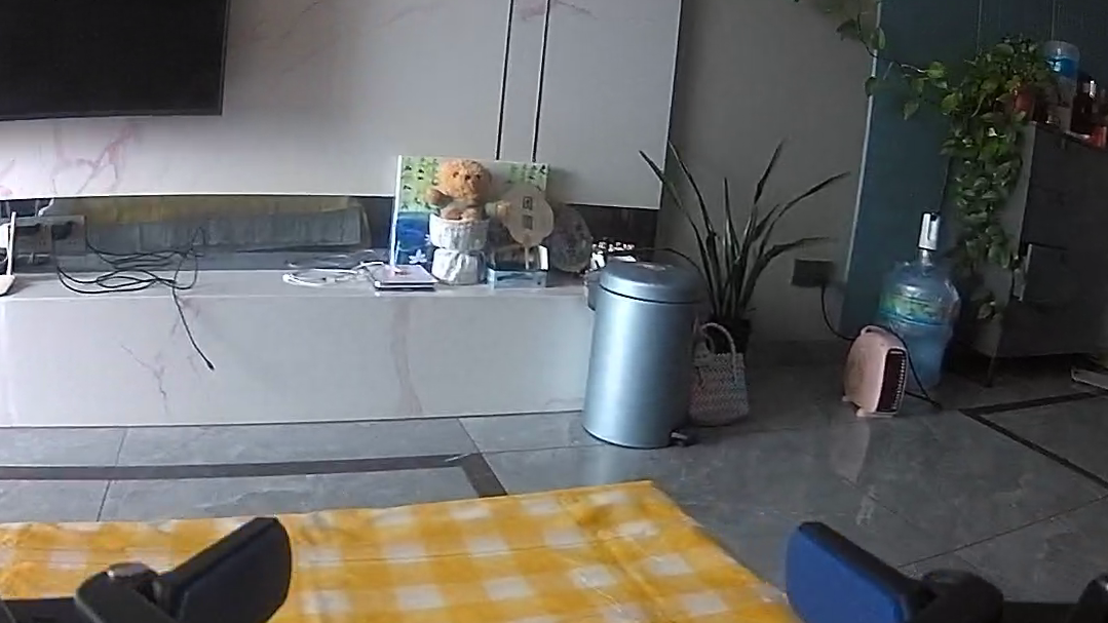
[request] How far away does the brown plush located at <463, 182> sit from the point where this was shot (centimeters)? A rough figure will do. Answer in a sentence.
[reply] From the viewpoint of this photo, the brown plush located at <463, 182> is 180 centimeters away.
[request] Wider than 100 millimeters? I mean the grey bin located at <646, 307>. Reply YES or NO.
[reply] YES.
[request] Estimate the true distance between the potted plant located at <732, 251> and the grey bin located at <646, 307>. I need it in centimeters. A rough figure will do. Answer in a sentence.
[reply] The direct distance between the potted plant located at <732, 251> and the grey bin located at <646, 307> works out to 52 centimeters.
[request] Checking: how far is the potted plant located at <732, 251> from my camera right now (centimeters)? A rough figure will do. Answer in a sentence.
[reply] The estimated depth of the potted plant located at <732, 251> from the camera is 204 centimeters.
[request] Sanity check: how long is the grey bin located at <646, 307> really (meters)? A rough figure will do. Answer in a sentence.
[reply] The estimated length of the grey bin located at <646, 307> is 0.42 meters.
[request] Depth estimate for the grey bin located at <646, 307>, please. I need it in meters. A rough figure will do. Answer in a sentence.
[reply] From the lens, the grey bin located at <646, 307> is about 1.65 meters away.
